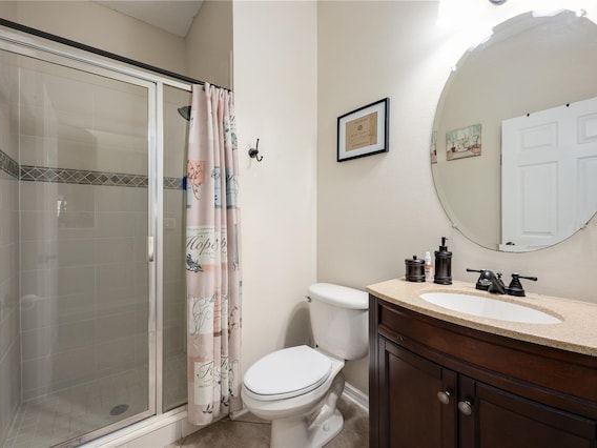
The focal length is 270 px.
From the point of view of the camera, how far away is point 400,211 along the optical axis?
149 centimetres

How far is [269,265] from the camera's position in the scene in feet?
5.84

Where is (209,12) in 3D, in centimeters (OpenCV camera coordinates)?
(-66, -156, 194)

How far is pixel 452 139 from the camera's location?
129cm

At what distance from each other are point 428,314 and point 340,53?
175cm

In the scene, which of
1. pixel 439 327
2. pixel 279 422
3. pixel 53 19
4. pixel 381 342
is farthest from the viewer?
pixel 53 19

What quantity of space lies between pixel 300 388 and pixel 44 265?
5.39 ft

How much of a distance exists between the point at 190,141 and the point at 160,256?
65cm

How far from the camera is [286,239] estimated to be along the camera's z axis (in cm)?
186

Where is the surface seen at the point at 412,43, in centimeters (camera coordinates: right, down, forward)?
(61, -96, 142)

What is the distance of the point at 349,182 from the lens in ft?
5.81

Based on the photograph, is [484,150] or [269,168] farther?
[269,168]

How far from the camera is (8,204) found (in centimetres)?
130

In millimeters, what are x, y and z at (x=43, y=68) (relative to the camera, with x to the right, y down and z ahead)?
(-1289, -784, 1321)

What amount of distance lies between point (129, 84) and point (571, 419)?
212 centimetres

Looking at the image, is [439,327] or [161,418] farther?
[161,418]

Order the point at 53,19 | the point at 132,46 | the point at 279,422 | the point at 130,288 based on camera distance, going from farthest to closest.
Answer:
the point at 132,46, the point at 53,19, the point at 130,288, the point at 279,422

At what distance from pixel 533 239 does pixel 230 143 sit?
1454mm

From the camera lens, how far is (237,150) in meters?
1.55

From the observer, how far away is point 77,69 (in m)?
1.30

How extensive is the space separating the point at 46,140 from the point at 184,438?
1.87 metres

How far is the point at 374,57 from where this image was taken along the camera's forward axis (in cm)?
161
